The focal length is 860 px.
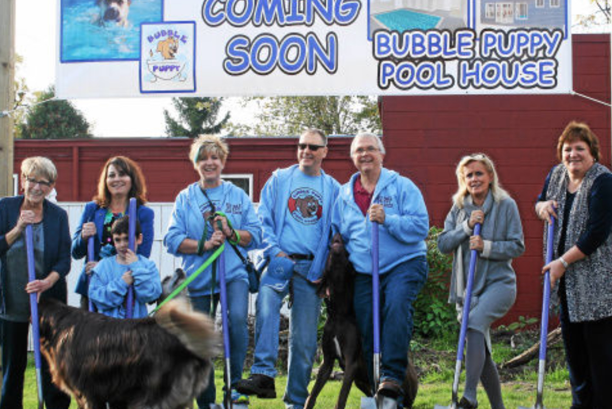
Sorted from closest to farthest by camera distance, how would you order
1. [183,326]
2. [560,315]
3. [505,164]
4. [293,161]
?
[183,326], [560,315], [505,164], [293,161]

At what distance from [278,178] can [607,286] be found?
231 centimetres

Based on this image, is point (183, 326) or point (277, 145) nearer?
point (183, 326)

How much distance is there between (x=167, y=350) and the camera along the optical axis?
4761 mm

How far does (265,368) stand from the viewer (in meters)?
5.84

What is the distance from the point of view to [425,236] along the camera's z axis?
5.80 meters

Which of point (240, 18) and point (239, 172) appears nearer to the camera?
point (240, 18)

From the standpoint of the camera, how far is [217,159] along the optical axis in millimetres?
5730

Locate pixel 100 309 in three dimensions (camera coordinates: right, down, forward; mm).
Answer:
(-1291, 663, 5391)

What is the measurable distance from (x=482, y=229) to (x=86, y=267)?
255cm

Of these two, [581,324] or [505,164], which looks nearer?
[581,324]

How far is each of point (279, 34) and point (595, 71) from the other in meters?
5.90

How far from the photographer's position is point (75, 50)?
6223 mm

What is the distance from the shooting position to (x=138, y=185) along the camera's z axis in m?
5.54

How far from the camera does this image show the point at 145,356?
474cm

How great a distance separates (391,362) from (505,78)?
2.15 meters

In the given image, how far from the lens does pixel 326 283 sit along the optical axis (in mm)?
5797

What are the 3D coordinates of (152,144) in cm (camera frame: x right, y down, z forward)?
(-292, -115, 1635)

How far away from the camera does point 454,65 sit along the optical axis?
238 inches

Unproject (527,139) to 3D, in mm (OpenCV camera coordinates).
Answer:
(2796, -823, 10752)

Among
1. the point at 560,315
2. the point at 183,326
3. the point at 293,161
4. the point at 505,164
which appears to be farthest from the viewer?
the point at 293,161

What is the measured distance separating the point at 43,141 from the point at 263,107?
13.9 metres

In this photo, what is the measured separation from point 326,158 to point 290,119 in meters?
14.8
